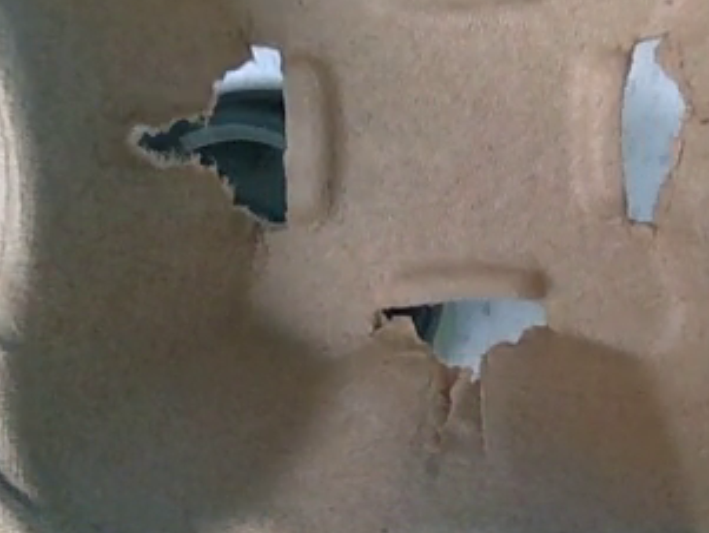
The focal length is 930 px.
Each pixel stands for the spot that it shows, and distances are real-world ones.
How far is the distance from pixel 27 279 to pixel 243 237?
0.098ft

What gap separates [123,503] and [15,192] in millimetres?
30

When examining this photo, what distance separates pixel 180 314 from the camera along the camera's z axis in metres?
0.101

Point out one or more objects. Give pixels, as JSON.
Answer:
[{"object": "brown pulp cup carrier", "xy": [453, 189]}]

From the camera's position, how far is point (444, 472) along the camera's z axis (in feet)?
0.295

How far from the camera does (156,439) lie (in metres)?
0.094

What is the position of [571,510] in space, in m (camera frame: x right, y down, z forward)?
(0.021, 0.024, 0.086)

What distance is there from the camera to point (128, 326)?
0.095 m

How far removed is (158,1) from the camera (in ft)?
0.325

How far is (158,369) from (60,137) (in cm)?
2.5

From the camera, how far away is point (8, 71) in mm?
83

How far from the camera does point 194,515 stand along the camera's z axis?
91mm

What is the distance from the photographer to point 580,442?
9.4 centimetres

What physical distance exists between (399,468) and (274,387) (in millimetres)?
20

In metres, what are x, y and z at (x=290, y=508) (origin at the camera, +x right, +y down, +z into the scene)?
(-0.006, 0.023, 0.089)
